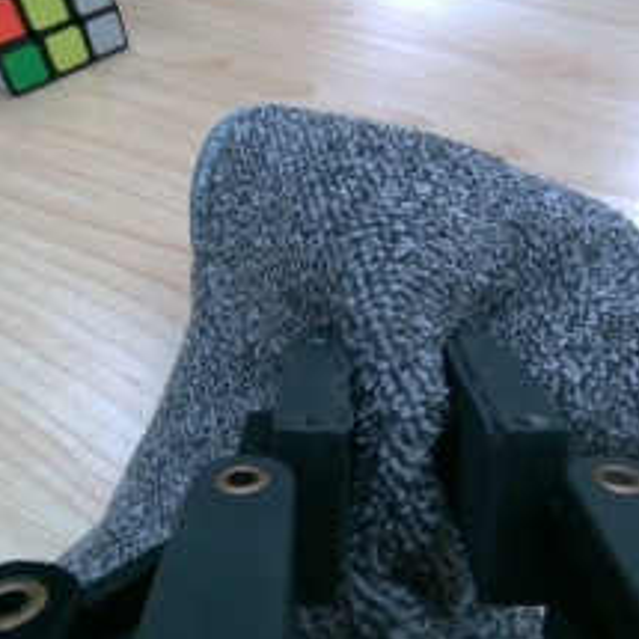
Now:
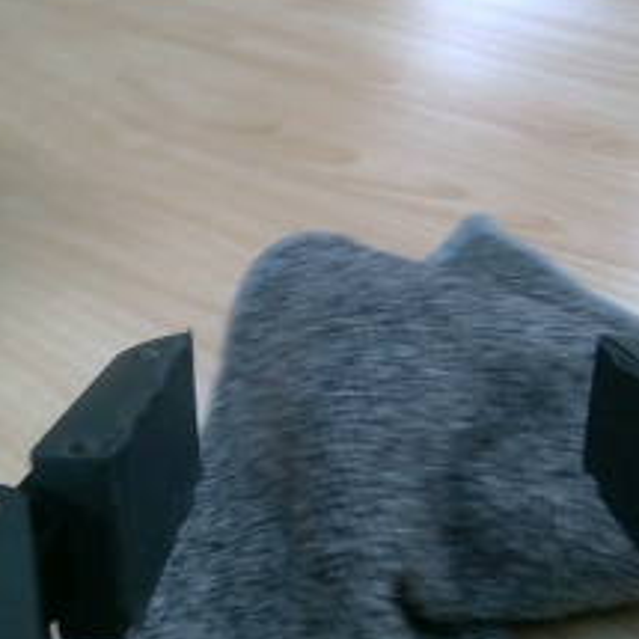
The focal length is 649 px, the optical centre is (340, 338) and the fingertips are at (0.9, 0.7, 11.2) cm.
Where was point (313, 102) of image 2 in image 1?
[267, 37]
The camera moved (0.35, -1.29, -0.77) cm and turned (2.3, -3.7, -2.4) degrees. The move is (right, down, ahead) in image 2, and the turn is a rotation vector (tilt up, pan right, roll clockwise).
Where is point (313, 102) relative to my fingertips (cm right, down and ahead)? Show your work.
Same point in image 1: (267, 37)
Lens distortion: small
Without the rotation = (267, 37) rotated by (-2.3, 3.7, 2.4) degrees = (322, 68)
Shift in y = 68 − 102 = -34 px
Pixels from centre = 68 − 338 = -270 px
Depth = (focal length × move down − pixels from centre × move ahead) / shift = (649 × (-1.29) − (-270) × (-0.77)) / (-34) = (-837.21 − 207.9) / (-34) = -1045.11 / (-34) = 30.7 cm
Right of the camera = (x − centre x) × depth / focal length = (313 − 340) × 30.7 / 649 = -1.3 cm
Down from the camera = (y − centre y) × depth / focal length = (102 − 338) × 30.7 / 649 = -11.2 cm
From the fingertips = (right, down, depth) − fingertips = (-1.3, -11.2, 30.7) − (0.9, 0.7, 11.2) = (-2.2, -11.9, 19.5) cm
Would closing now pinch that exact spot? no
